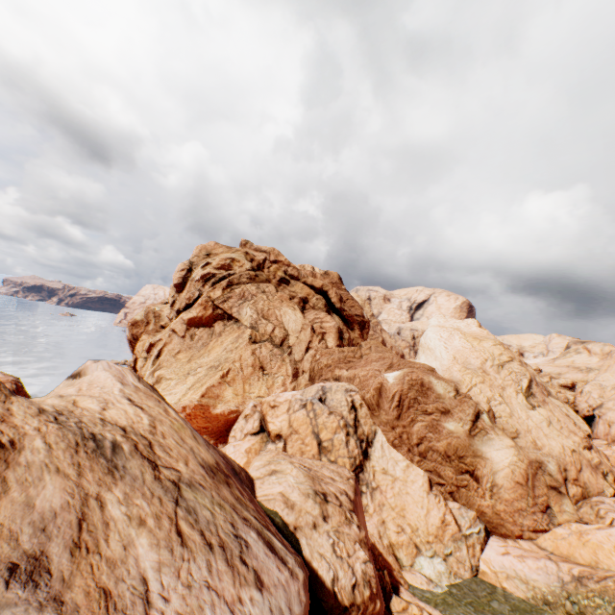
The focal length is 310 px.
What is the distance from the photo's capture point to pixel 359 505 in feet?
31.8

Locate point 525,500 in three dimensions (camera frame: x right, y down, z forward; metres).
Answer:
(17.21, 15.23, 24.31)

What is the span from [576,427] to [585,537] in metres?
13.7

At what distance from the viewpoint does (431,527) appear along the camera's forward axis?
2314 cm

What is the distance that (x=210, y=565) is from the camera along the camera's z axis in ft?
10.0

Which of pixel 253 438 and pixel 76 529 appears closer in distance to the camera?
pixel 76 529

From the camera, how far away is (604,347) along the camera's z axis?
239ft

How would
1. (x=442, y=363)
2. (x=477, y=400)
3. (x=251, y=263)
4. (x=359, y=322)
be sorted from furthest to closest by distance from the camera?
(x=359, y=322) > (x=251, y=263) > (x=442, y=363) > (x=477, y=400)

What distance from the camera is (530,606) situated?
19.5 meters

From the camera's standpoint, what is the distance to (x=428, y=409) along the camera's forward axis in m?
28.0

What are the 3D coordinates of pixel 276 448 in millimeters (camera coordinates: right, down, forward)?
(-2720, 12261, 26781)

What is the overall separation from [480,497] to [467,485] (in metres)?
1.22

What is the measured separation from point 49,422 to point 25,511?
115 cm

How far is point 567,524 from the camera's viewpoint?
2402 cm

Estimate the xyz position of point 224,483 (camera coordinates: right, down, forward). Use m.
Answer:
(-1.18, 2.50, 4.37)

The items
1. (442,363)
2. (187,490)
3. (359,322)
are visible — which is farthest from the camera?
(359,322)

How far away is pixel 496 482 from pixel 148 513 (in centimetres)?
3003

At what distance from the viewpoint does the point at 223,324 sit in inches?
1519

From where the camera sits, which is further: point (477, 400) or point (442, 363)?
point (442, 363)

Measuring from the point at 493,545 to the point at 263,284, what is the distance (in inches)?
1351

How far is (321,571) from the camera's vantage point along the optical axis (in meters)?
5.96

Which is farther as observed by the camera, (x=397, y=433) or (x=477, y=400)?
(x=477, y=400)

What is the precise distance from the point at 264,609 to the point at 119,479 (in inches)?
78.6
